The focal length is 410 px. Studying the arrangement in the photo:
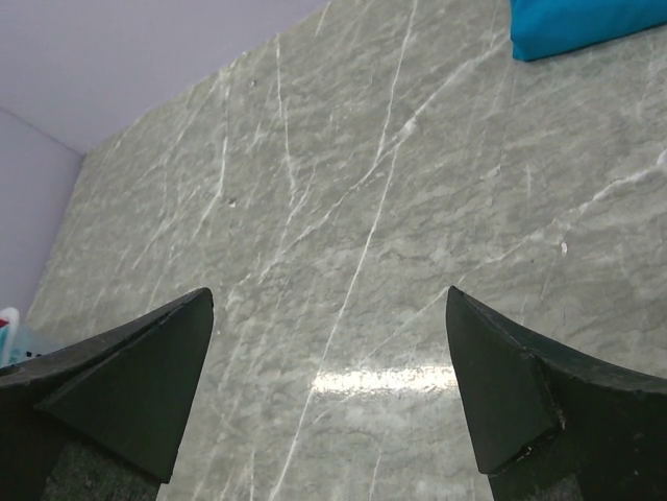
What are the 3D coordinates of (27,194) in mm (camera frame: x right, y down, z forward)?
(-625, -107, 804)

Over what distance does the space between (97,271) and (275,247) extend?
0.37m

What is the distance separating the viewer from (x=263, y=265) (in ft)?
1.41

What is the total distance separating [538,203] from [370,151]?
172mm

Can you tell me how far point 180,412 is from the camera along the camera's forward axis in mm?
120

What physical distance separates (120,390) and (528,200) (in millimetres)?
289

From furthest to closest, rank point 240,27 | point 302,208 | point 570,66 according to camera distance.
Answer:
1. point 240,27
2. point 302,208
3. point 570,66

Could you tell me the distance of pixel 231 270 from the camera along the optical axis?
1.489 ft

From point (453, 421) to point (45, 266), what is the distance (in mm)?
849

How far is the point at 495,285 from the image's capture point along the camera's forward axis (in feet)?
0.95

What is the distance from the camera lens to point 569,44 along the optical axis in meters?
0.32

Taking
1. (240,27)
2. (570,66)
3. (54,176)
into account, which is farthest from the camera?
(54,176)

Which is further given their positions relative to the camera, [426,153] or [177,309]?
[426,153]

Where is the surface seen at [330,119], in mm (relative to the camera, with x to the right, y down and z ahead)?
(-13, -145, 461)

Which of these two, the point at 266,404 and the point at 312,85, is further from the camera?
the point at 312,85

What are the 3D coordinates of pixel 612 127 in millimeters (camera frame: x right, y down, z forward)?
(191, -85, 287)

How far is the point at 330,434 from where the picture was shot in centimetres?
31.5

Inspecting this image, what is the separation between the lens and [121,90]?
2.396ft

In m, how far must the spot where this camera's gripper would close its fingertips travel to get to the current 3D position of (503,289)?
0.18

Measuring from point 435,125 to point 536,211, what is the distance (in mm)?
130

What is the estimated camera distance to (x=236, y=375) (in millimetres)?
392

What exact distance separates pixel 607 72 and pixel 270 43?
0.46m

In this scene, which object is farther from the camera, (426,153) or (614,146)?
(426,153)

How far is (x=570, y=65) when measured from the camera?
323mm

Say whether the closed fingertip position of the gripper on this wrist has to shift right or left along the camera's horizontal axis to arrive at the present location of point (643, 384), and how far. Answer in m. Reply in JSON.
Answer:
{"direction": "right", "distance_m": 0.054}

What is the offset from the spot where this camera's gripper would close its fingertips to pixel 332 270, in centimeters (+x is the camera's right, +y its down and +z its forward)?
(-0.3, 0.2, 22.7)

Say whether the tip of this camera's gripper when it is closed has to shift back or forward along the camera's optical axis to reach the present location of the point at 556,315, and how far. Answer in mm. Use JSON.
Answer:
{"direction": "forward", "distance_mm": 112}
